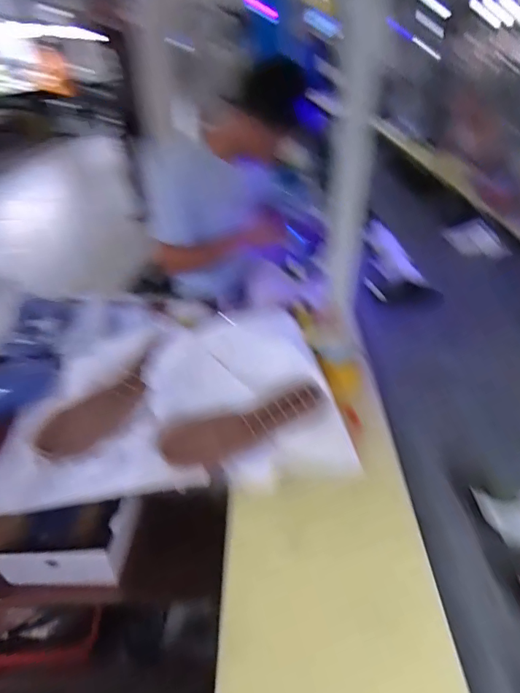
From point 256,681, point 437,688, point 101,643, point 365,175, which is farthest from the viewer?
point 365,175

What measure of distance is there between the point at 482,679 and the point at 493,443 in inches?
20.26

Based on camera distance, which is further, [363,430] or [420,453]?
[420,453]

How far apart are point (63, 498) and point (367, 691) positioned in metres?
0.494

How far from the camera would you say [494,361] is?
1004 millimetres

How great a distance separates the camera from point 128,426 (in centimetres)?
74.8

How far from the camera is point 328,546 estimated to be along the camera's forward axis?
725 mm

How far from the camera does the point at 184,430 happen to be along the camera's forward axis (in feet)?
2.397

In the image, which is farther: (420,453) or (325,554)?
(420,453)

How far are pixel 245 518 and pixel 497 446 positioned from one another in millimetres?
609

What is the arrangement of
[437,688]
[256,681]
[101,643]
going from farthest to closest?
[101,643] → [256,681] → [437,688]

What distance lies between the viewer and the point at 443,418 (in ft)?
3.429

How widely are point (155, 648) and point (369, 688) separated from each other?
578 millimetres

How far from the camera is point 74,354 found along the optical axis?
89.3 centimetres

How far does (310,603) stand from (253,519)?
0.152 m

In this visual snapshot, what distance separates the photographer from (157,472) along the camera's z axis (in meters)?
0.687

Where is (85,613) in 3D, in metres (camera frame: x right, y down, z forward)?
(-0.381, 0.591, 1.047)

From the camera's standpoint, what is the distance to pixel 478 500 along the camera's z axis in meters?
0.666

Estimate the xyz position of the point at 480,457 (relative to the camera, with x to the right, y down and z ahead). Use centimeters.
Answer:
(51.1, 25.4, 99.5)

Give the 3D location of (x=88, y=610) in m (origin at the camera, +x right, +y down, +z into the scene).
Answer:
(-0.376, 0.586, 1.051)

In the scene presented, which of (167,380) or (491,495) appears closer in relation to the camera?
(491,495)

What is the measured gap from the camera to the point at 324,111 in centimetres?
97.0

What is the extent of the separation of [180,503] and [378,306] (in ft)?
2.435
